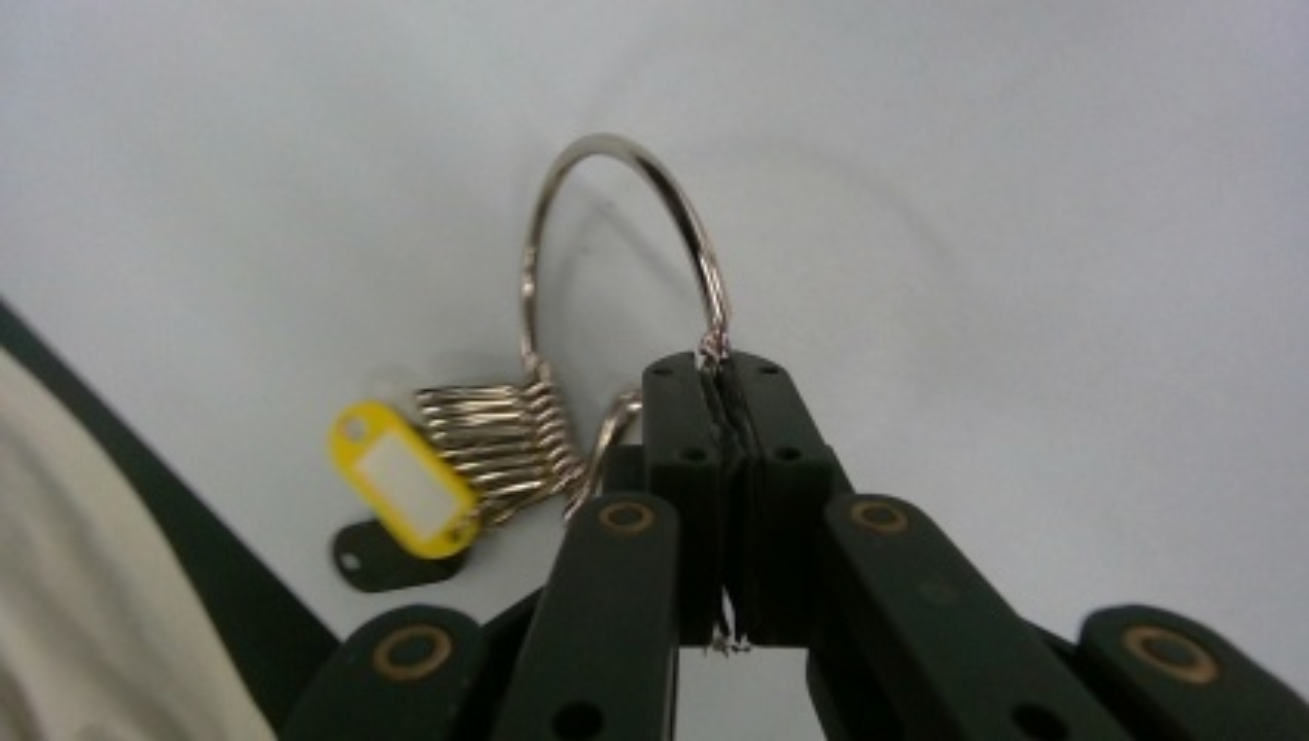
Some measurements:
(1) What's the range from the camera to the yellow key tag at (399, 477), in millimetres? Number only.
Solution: 184
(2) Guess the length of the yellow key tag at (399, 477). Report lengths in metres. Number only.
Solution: 0.050
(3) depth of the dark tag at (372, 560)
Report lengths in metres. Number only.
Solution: 0.198
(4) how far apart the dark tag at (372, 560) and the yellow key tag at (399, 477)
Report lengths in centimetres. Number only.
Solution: 3.4
